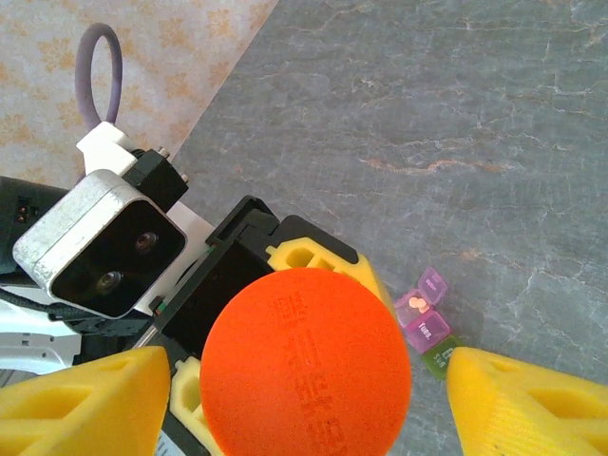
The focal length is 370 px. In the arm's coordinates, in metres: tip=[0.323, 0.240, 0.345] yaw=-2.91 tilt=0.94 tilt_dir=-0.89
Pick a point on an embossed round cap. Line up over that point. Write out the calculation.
Embossed round cap: at (304, 371)
Going straight down, the gripper lands at: (309, 364)
Error right in the image ≈ 0.003 m
Error up in the image ≈ -0.001 m
Image right, in the arm's axes = (cos(yaw), sin(yaw)) = (cos(-2.91), sin(-2.91)) = (-0.973, -0.230)
Image up, in the arm's axes = (-sin(yaw), cos(yaw)) = (0.230, -0.973)
Move = error right · image right + error up · image up = 0.003 · (-0.973, -0.230) + (-0.001) · (0.230, -0.973) = (-0.003, 0.000) m
Target = tip + move = (0.323, 0.240) + (-0.003, 0.000) = (0.320, 0.240) m
Distance to move = √((-0.003)² + 0.000²) = 0.003 m
Lined up already (within 0.02 m)? 0.003 < 0.02, so yes
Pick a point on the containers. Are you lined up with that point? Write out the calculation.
Containers: at (427, 322)
Going straight down, the gripper lands at: (309, 364)
Error right in the image ≈ -0.042 m, after correcting for the viewing angle (in raw pixels, the point is right of the landing spot)
Error up in the image ≈ 0.040 m
Image right, in the arm's axes = (cos(yaw), sin(yaw)) = (cos(-2.91), sin(-2.91)) = (-0.973, -0.230)
Image up, in the arm's axes = (-sin(yaw), cos(yaw)) = (0.230, -0.973)
Move = error right · image right + error up · image up = -0.042 · (-0.973, -0.230) + 0.040 · (0.230, -0.973) = (0.050, -0.029) m
Target = tip + move = (0.323, 0.240) + (0.050, -0.029) = (0.373, 0.211) m
Distance to move = √(0.050² + (-0.029)²) = 0.058 m
Lined up (within 0.02 m)? 0.058 ≥ 0.02, so no
